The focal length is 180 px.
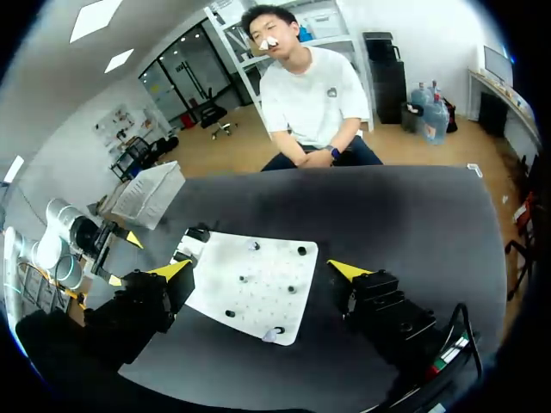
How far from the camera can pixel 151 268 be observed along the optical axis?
37.6cm

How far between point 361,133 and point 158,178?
1.039 m

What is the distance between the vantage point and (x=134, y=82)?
3.001 metres

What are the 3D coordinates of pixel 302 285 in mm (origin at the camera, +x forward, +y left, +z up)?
(231, -52, -118)

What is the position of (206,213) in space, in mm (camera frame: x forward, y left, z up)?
(431, 145, -32)

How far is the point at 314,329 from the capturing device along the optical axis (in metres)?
0.187

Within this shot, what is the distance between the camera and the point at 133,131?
3.343 metres

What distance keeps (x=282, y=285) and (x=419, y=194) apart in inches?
11.25

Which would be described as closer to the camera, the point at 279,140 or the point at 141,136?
the point at 279,140

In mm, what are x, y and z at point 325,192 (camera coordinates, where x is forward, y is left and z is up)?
(334, -115, 16)

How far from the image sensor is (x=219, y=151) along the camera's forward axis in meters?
2.525

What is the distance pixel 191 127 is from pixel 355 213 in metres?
5.004

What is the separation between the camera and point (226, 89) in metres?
3.389

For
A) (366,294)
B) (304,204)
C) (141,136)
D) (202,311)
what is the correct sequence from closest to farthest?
(366,294) → (202,311) → (304,204) → (141,136)

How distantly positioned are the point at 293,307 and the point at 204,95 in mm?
4476

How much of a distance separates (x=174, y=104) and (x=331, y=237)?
498.3 cm

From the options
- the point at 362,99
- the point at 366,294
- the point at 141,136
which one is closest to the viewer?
the point at 366,294

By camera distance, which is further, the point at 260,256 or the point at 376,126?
the point at 376,126

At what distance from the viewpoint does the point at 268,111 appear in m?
0.802

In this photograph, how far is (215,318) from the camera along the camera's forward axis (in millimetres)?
237

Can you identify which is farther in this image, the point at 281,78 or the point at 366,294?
the point at 281,78

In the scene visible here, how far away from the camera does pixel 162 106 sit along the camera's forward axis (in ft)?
12.635

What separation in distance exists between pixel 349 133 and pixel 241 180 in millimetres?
504
